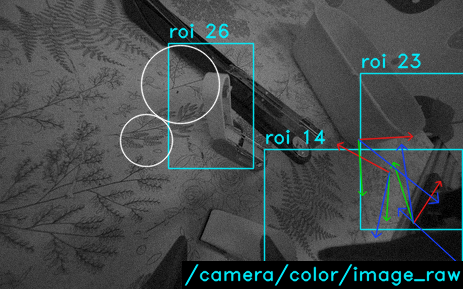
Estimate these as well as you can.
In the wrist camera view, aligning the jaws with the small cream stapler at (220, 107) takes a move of 0.2 cm to the left and 6.1 cm up.
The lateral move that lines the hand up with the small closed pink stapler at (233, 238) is 0.7 cm to the right.
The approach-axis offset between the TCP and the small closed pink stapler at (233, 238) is 1.5 cm.
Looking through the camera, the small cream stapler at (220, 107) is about 12.1 cm away.
